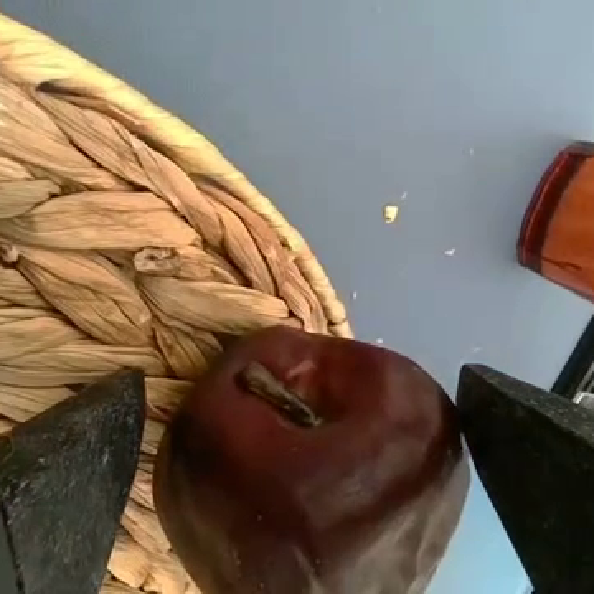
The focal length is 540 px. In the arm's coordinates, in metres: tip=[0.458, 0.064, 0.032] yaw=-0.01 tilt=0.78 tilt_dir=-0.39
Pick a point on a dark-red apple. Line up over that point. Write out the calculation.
Dark-red apple: at (309, 462)
Spot straight below the gripper: (302, 395)
Error right in the picture ≈ -0.014 m
Error up in the picture ≈ 0.005 m (measured parallel to the ground, though from here the point appears below the landing spot)
Picture right, in the arm's axes = (cos(yaw), sin(yaw)) = (cos(-0.01), sin(-0.01)) = (1.000, -0.010)
Picture up, in the arm's axes = (-sin(yaw), cos(yaw)) = (0.010, 1.000)
Move = error right × picture right + error up × picture up = -0.014 × (1.000, -0.010) + 0.005 × (0.010, 1.000) = (-0.014, 0.005) m
New position = tip + move = (0.458, 0.064) + (-0.014, 0.005) = (0.444, 0.069) m
Distance to move = √((-0.014)² + 0.005²) = 0.015 m
Lined up before the move (within 0.02 m)? 0.015 < 0.02, so yes
